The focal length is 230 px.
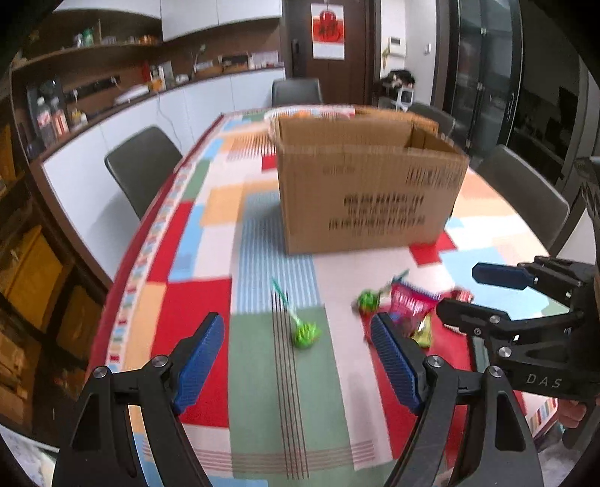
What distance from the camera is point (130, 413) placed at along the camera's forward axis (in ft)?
0.516

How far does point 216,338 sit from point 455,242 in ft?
1.235

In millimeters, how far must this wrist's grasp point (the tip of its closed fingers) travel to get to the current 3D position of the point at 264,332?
123

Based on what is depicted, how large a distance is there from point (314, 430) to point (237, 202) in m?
0.377

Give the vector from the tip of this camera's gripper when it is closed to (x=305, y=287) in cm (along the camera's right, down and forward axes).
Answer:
(1.1, 0.5, 14.7)

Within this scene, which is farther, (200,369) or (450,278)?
(450,278)

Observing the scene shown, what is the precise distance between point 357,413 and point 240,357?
13.1cm

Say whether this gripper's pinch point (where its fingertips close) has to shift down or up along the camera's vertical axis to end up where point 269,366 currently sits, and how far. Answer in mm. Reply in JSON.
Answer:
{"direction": "down", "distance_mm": 78}

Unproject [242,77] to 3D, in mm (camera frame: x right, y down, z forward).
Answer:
(-456, -1475, 1465)

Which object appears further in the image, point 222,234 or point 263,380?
point 222,234

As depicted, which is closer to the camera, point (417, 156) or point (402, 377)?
point (402, 377)

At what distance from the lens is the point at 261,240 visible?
33.6 cm

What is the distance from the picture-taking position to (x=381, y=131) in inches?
12.29

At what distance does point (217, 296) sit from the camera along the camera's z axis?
272 mm

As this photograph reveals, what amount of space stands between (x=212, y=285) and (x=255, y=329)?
0.287 ft

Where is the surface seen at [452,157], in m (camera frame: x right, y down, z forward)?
(0.177, -0.111, 0.201)

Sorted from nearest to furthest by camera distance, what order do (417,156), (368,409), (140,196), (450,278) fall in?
(368,409), (417,156), (450,278), (140,196)

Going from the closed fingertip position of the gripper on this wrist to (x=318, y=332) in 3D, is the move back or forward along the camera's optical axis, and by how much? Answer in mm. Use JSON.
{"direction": "forward", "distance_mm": 105}

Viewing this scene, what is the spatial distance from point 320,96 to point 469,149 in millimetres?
1251

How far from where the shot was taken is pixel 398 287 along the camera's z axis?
22.3 cm

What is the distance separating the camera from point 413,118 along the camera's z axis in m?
0.556

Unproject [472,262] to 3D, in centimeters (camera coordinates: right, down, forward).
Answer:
(27.7, 1.3, 28.7)

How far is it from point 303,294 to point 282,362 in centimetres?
8.6

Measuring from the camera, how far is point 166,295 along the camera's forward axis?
271 mm

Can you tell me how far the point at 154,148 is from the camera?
0.724 m

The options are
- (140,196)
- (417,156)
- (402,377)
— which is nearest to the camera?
(402,377)

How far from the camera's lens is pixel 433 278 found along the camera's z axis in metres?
0.274
